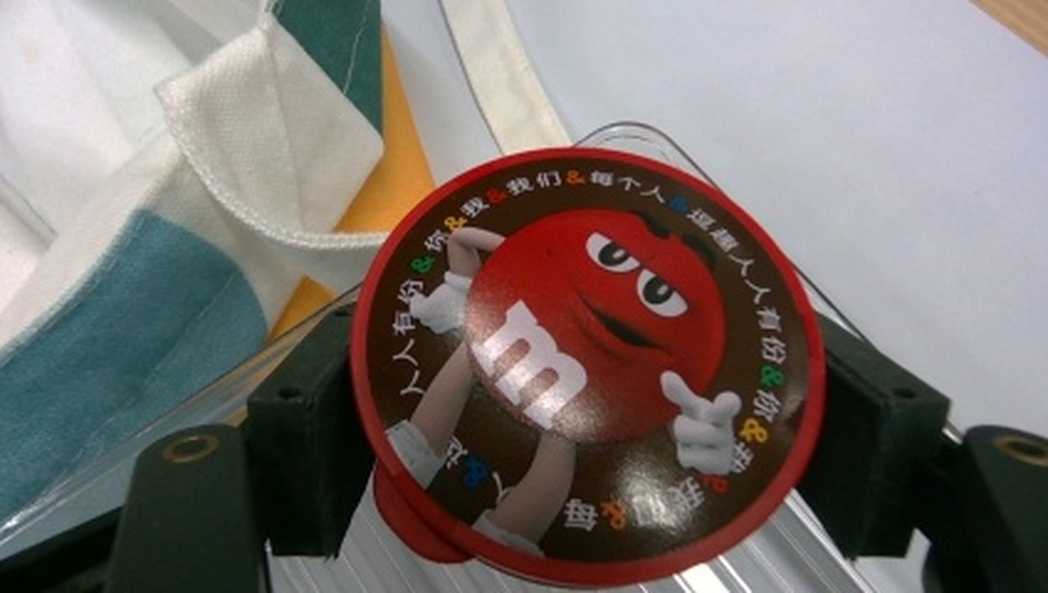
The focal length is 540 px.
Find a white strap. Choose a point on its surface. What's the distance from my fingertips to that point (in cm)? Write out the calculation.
Where the fingertips would meet: at (565, 327), depth ≈ 11.2 cm
White strap: at (525, 127), depth ≈ 19.9 cm
Ahead = object depth − fingertip depth = 19.9 − 11.2 = 8.7 cm
Right of the fingertips ≈ -0.8 cm
Down from the fingertips ≈ -6.9 cm
Straight-line distance = √(ahead² + right² + down²) = √(8.7² + (-0.8)² + (-6.9)²) = 11.1 cm
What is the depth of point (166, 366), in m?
0.109
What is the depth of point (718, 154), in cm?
19.8
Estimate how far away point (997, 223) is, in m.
0.192
